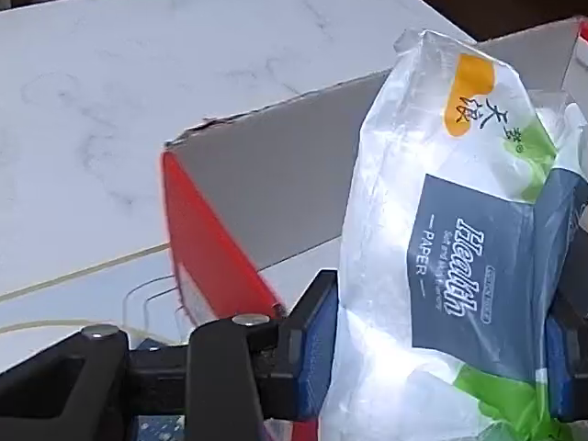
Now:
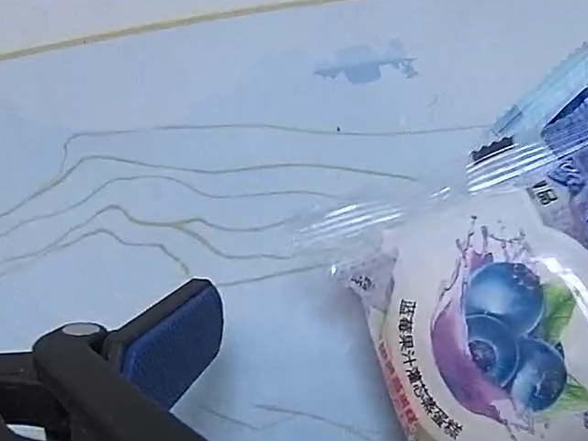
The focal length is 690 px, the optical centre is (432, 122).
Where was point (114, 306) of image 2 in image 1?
out of view
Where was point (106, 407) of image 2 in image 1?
on the gripper
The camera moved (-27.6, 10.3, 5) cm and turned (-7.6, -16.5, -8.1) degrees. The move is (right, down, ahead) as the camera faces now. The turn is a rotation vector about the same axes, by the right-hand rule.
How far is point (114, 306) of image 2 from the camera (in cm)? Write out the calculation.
Match in image 1: out of view, so can't triangulate
Depth ≈ 17.1 cm
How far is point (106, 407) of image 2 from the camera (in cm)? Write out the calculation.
Match in image 1: it moves with the camera, so can't triangulate
Depth ≈ 7.2 cm
